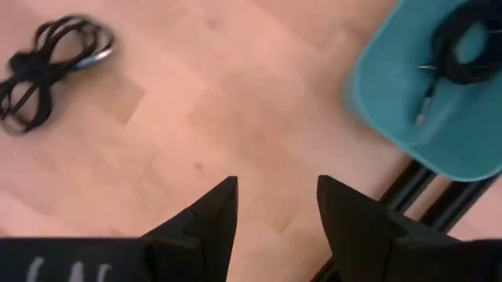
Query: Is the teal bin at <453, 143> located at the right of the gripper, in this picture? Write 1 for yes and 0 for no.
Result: 1
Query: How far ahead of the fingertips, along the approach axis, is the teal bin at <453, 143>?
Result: Ignoring sideways offset, the teal bin at <453, 143> is ahead of the fingertips along the approach axis by 5.1 in.
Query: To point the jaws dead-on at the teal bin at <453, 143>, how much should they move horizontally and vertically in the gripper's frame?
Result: The in-plane displacement from the gripper axis to the teal bin at <453, 143> amounts to 7.2 in to the right and 1.2 in down.
